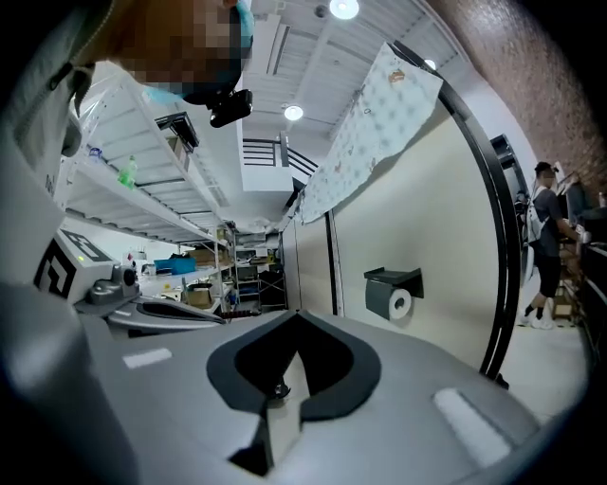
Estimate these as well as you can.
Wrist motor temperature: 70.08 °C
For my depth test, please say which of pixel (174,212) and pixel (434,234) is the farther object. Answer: pixel (174,212)
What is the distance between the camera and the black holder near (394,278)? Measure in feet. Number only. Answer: 1.1
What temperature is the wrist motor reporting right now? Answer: The wrist motor is reporting 70.08 °C.
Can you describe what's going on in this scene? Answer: This is a wide fisheye view of a bright indoor workspace, with white storage shelves on the left and a pale partition on the right that has a toilet paper roll in a dark holder. A grey device with a dark opening fills the foreground, and someone wearing dark head-mounted gear leans in at the top left. Another person in dark clothes and a cap stands in the background at the far right.
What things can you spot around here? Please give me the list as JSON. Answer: ["grey device with a dark opening", "toilet paper roll", "dark roll holder", "pale partition panel", "patterned light cloth", "white storage shelves", "green bottle", "blue bin", "ceiling lights", "brick wall", "person with head-mounted gear", "person in dark clothes and a cap"]
